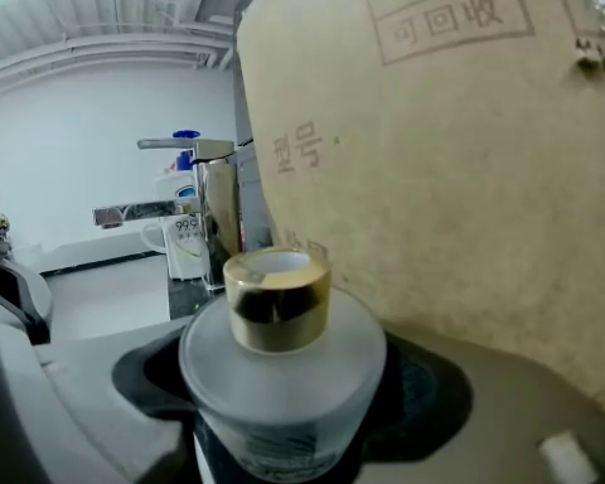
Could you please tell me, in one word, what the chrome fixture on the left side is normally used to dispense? Water
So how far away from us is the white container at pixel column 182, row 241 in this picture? Somewhere near 21.9 centimetres.
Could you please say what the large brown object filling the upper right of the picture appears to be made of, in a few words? Brown paper or cardboard
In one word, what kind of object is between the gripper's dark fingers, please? Bottle
